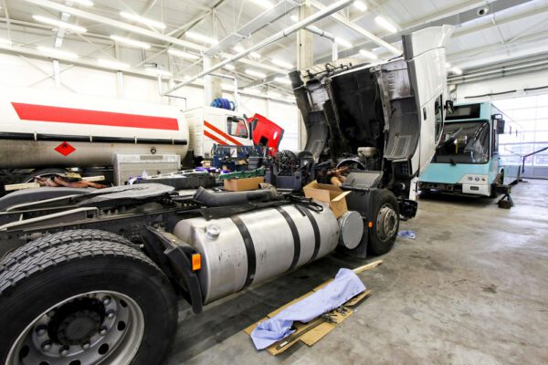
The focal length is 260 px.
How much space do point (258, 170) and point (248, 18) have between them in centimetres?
862

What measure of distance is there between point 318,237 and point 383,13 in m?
9.85

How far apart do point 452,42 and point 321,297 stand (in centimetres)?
1374

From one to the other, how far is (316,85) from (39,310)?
3929mm

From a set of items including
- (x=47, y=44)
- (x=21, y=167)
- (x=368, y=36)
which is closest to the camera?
(x=21, y=167)

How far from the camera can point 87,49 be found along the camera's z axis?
10.9 metres

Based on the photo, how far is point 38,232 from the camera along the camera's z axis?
1.46 meters

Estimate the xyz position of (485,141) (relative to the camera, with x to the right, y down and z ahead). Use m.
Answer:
(4.93, -0.95, 6.14)

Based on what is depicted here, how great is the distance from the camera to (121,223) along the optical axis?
5.59ft

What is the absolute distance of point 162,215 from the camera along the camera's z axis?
190 centimetres

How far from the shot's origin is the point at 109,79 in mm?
11562

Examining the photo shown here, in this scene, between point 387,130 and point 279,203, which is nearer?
point 279,203

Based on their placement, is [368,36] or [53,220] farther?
[368,36]

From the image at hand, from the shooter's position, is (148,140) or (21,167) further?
(148,140)

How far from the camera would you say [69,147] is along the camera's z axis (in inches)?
192

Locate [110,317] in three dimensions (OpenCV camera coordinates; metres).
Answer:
(-0.81, 0.67, 1.31)

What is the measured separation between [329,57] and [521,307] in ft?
39.6

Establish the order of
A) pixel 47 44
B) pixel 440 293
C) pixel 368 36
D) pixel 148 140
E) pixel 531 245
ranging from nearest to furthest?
pixel 440 293 → pixel 531 245 → pixel 148 140 → pixel 368 36 → pixel 47 44

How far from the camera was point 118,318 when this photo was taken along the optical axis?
4.37ft

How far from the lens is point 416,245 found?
359cm

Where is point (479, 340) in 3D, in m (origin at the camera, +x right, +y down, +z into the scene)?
(1.36, 1.05, 1.74)

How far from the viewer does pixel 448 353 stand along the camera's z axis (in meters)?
1.63

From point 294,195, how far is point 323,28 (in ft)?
32.4
